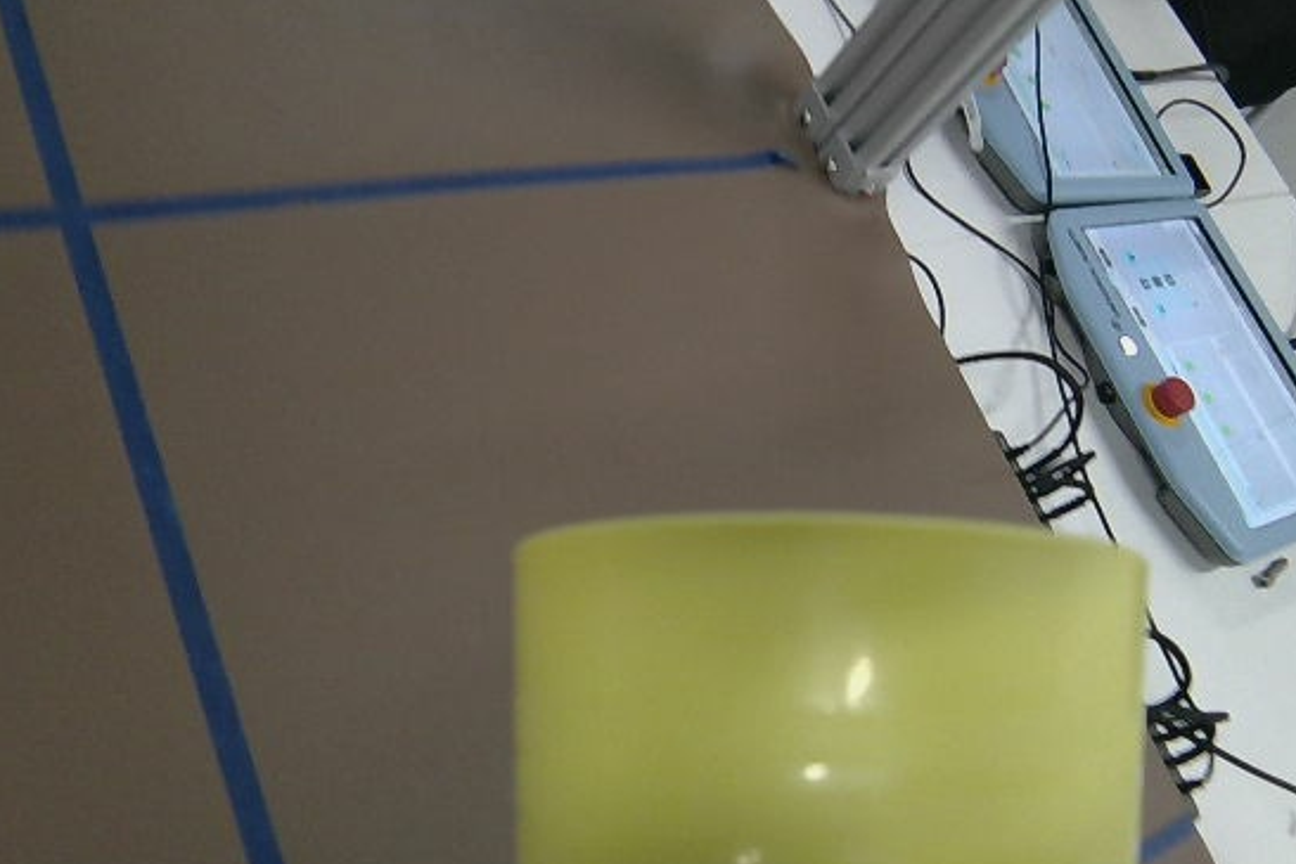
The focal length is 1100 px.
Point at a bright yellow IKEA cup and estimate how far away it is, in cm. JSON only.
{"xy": [832, 746], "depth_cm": 11.1}
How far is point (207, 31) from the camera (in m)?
0.469
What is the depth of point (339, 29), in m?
0.503
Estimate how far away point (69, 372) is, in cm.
38.2
